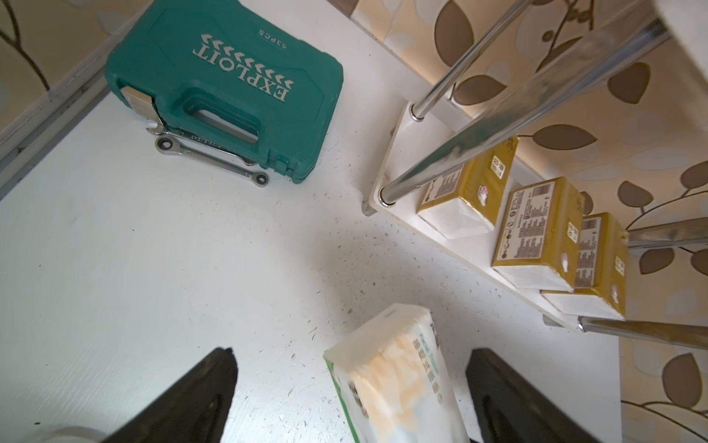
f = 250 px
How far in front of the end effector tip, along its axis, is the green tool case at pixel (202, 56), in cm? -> 29.4 cm
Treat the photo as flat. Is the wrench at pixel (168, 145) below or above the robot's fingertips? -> above
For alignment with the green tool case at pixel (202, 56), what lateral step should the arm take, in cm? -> 18.4 cm left
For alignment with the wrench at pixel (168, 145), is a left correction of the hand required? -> yes
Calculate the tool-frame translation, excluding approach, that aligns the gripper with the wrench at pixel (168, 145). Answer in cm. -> 23.7 cm left, 2.5 cm up
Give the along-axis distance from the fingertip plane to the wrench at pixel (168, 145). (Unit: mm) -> 262 mm
